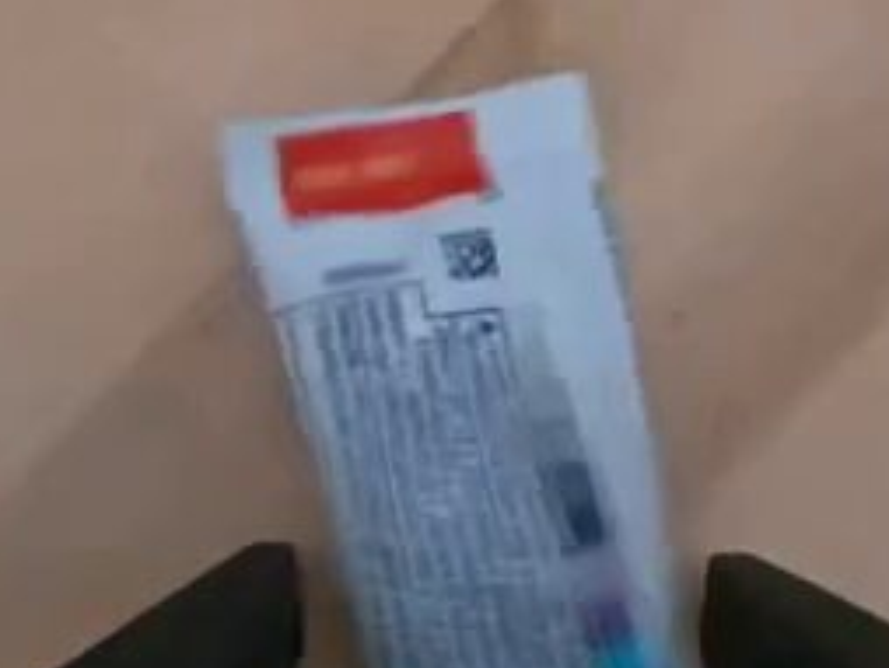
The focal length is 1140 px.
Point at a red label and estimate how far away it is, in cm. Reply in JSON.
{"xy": [383, 166], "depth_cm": 10.1}
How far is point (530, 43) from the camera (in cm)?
11.1
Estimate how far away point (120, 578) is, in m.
0.105
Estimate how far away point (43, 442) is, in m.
0.106
